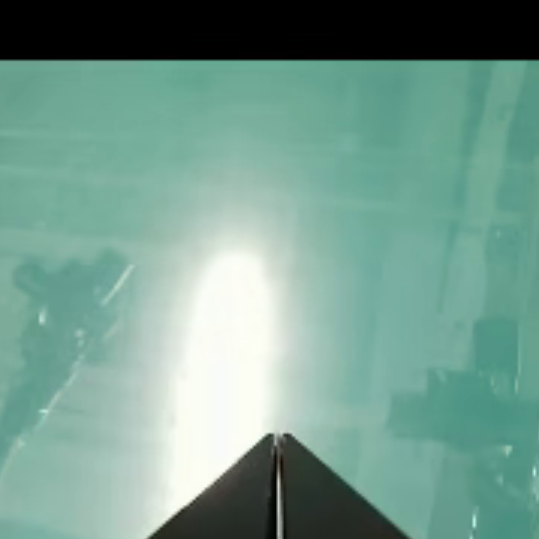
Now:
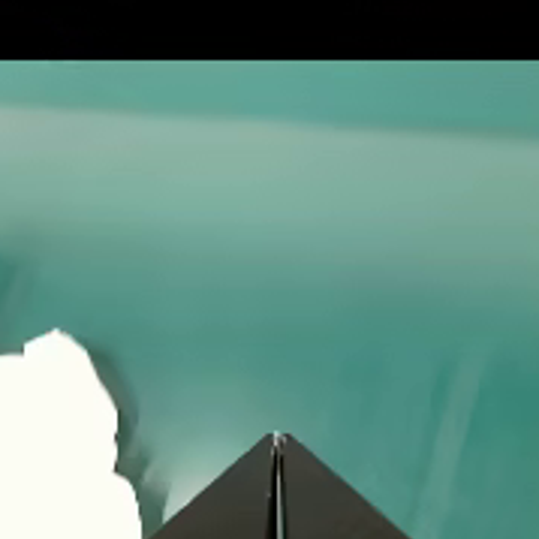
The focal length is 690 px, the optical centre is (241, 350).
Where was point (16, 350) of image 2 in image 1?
out of view
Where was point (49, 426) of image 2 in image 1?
out of view
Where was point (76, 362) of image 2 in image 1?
out of view
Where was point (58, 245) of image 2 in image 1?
out of view
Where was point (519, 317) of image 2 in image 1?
out of view
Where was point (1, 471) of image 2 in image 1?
out of view
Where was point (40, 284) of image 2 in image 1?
out of view
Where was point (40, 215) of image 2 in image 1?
out of view
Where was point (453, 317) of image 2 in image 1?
out of view
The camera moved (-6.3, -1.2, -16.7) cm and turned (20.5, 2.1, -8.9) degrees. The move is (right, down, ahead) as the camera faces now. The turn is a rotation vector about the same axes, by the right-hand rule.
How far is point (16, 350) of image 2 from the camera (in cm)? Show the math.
In image 1: out of view, so can't triangulate
Depth: about 69.6 cm
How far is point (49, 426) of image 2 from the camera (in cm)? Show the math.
In image 1: out of view, so can't triangulate
Depth: about 64.7 cm
